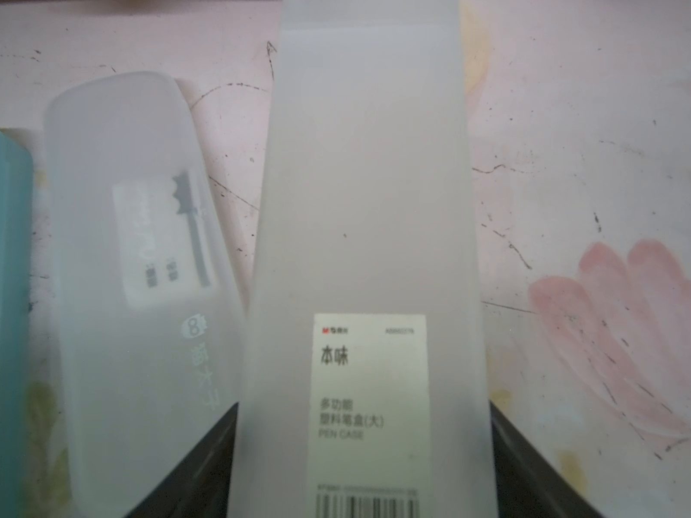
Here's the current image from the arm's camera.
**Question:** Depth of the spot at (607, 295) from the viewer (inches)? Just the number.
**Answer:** 6.3

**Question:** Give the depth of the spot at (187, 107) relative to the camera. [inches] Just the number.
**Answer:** 7.5

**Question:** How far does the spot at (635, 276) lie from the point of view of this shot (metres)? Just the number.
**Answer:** 0.164

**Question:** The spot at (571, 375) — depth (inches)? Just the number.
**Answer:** 5.8

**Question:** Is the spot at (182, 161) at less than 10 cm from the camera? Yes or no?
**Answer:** No

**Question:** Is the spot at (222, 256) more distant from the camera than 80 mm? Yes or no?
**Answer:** Yes

